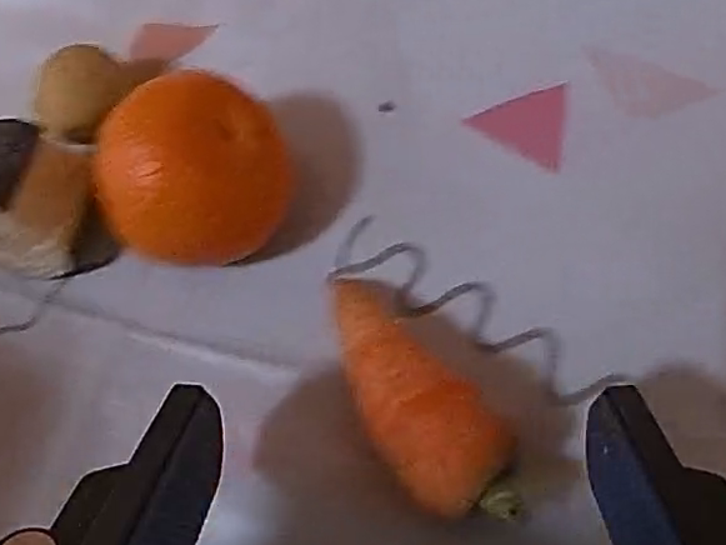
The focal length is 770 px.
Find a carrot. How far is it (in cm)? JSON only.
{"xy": [420, 405], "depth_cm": 11.9}
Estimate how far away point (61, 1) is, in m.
0.220
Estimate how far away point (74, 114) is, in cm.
17.1
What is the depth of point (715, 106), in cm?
16.6
